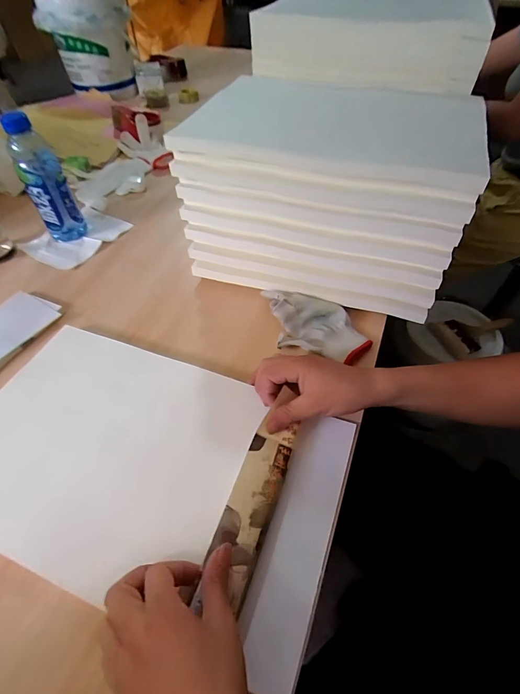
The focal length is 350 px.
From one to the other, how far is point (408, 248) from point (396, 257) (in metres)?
0.018

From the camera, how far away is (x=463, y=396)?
38.6 cm

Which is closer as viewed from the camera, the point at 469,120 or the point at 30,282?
the point at 469,120

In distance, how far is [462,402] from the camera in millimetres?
388

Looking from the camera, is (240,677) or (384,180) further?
(384,180)

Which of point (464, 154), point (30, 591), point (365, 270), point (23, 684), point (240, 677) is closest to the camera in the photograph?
point (240, 677)

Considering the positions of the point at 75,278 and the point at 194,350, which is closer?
the point at 194,350

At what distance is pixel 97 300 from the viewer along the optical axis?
591mm

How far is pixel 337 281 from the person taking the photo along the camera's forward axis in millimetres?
515

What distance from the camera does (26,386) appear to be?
45.1cm

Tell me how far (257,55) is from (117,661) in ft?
2.594

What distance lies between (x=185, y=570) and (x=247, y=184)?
1.447 ft

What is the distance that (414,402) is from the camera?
389 mm

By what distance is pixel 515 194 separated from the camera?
2.989 ft

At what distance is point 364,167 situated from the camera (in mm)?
389

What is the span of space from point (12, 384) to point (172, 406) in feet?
0.688

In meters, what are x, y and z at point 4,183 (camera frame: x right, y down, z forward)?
(-0.553, -0.355, 0.757)

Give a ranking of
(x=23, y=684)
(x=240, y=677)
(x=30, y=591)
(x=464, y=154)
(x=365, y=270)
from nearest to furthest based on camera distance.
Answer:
1. (x=240, y=677)
2. (x=23, y=684)
3. (x=30, y=591)
4. (x=365, y=270)
5. (x=464, y=154)

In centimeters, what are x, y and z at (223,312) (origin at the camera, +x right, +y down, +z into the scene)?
(-6.0, -5.6, 56.4)

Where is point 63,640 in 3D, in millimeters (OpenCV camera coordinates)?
(-176, 262, 311)

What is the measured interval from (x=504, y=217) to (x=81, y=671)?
3.918 ft

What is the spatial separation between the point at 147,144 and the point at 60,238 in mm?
421

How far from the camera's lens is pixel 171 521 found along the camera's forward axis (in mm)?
370
